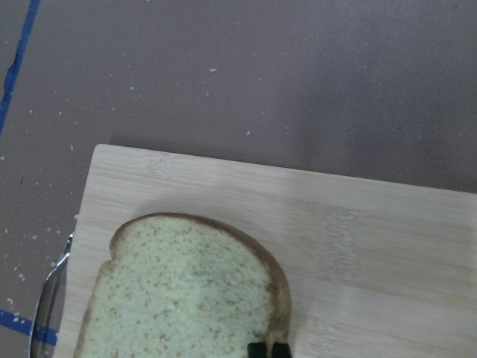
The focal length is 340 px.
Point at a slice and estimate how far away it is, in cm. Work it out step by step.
Location: (188, 287)
Opposite edges: (95, 285), (287, 285)
Apparent span = 287 − 95 = 192 px
Physical span ≈ 10.3 cm
Distance = focal length × physical span ÷ apparent span = 340 × 10.3 ÷ 192 = 18.2 cm
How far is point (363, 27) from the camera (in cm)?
21.0
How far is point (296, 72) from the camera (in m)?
0.217
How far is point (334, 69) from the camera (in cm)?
21.1
